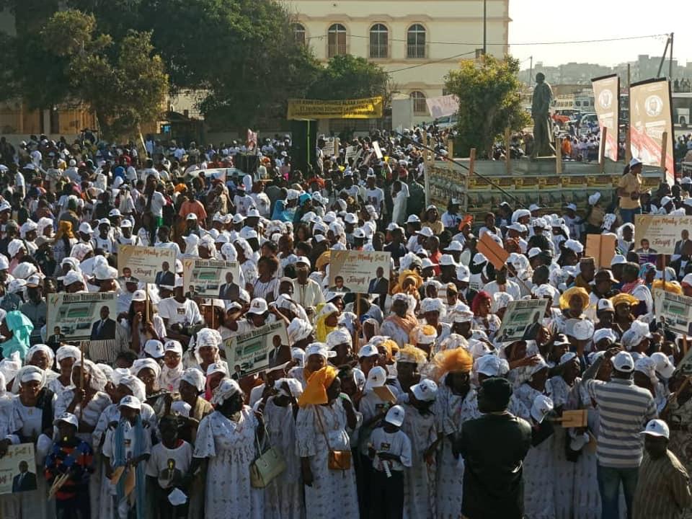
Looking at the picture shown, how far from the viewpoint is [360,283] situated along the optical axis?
1100 centimetres

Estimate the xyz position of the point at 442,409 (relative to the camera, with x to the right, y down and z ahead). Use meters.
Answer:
(0.63, 0.99, 8.01)

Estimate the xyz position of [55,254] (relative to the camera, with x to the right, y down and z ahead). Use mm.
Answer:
(-3462, -56, 14516)

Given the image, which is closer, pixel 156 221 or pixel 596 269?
pixel 596 269

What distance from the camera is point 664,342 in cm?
912

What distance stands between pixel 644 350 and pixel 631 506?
151 cm

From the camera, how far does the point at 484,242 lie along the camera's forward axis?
37.3ft

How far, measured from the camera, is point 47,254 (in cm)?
1423

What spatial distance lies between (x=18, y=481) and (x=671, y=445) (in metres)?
4.12

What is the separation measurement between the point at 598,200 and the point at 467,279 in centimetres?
795

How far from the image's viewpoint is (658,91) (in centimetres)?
1883

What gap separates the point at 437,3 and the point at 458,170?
48.2 meters

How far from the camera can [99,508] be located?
309 inches

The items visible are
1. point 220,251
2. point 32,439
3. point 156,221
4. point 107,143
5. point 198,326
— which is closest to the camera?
point 32,439

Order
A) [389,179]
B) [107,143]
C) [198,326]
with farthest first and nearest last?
[107,143]
[389,179]
[198,326]

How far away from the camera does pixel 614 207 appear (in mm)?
18156

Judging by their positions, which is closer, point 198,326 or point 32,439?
point 32,439

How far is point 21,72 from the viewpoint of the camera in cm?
3578

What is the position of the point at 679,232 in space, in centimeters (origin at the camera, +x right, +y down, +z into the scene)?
(331, -27, 1212)

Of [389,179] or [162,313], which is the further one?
[389,179]

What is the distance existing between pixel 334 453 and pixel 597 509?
6.60 feet

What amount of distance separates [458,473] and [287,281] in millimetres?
3317

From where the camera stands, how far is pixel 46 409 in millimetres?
7879
